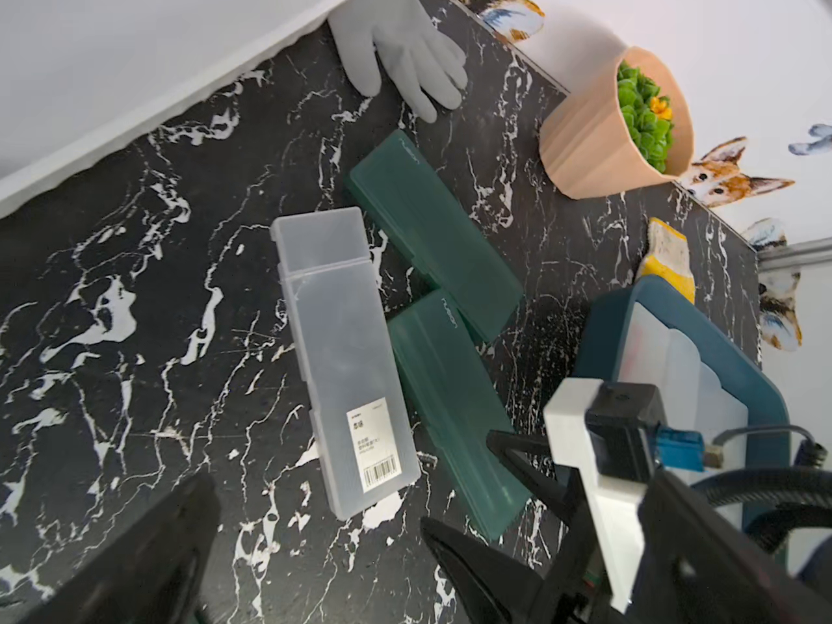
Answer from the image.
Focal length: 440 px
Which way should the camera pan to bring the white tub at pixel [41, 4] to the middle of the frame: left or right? Left
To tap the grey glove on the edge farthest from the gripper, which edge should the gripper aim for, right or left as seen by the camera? Left
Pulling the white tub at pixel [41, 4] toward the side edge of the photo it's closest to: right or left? Left
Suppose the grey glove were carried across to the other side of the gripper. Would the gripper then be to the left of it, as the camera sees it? Yes
